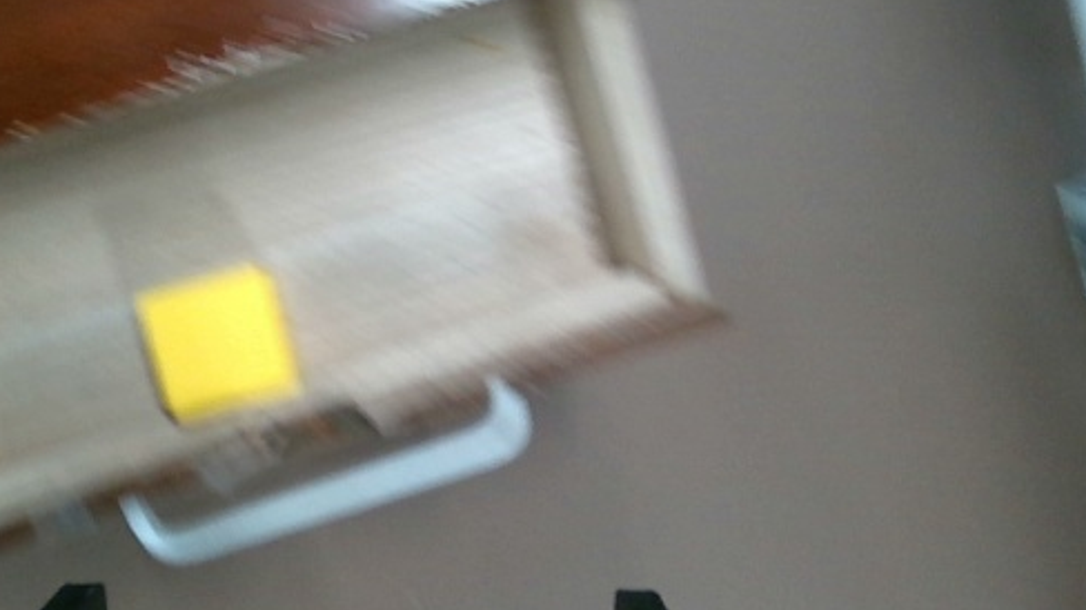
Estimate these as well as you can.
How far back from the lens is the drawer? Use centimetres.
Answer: ~38.2 centimetres
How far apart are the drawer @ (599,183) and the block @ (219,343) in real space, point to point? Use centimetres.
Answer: ~17.8 centimetres
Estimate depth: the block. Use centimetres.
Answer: ~35.0 centimetres
